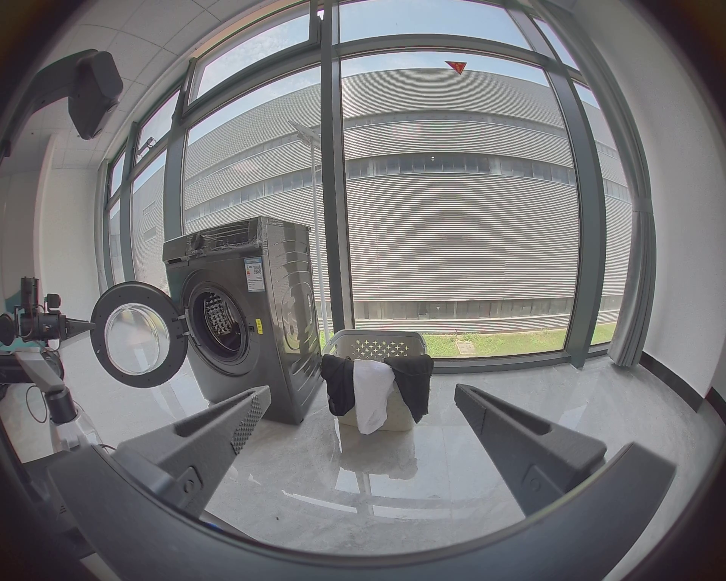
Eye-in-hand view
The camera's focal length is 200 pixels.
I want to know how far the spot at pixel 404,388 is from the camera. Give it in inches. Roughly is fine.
Approx. 22 inches.
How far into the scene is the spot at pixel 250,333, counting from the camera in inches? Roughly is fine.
Approx. 25 inches.
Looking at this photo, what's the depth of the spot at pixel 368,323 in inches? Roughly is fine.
Approx. 43 inches.
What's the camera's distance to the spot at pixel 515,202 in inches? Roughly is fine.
Approx. 33 inches.
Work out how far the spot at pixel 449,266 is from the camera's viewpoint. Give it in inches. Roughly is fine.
Approx. 38 inches.
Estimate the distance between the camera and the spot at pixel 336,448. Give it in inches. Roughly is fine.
Approx. 24 inches.
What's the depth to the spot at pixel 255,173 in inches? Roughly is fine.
Approx. 42 inches.
